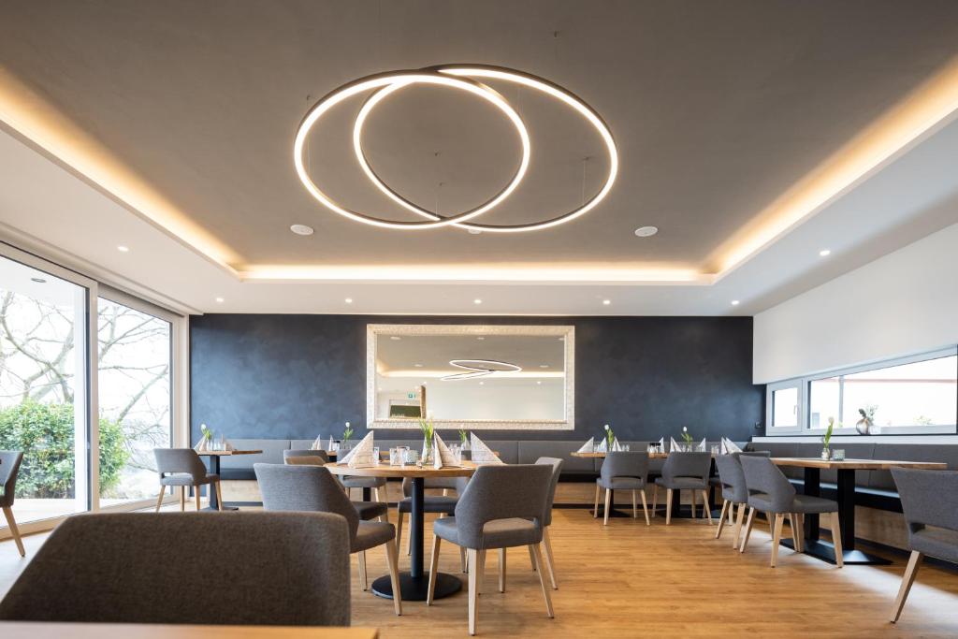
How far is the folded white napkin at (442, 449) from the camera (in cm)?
395.6
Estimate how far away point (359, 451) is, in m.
4.04
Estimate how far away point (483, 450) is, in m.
4.77
